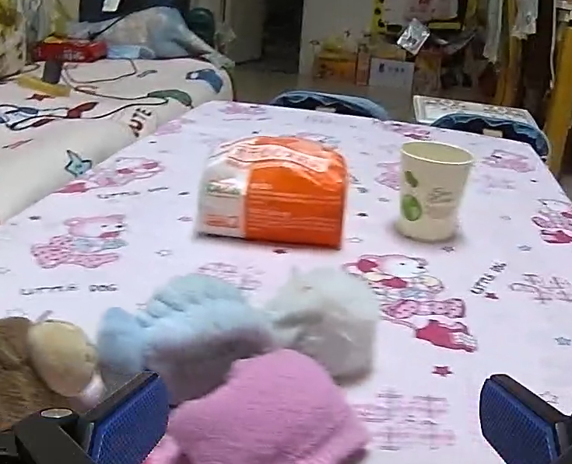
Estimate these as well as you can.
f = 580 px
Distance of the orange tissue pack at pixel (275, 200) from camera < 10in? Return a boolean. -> false
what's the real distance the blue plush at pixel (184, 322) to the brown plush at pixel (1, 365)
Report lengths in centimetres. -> 8.6
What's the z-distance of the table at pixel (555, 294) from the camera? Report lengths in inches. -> 16.0
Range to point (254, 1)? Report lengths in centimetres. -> 440.8
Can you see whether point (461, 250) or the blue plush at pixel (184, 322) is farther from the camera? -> point (461, 250)
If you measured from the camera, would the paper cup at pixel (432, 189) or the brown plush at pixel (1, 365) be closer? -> brown plush
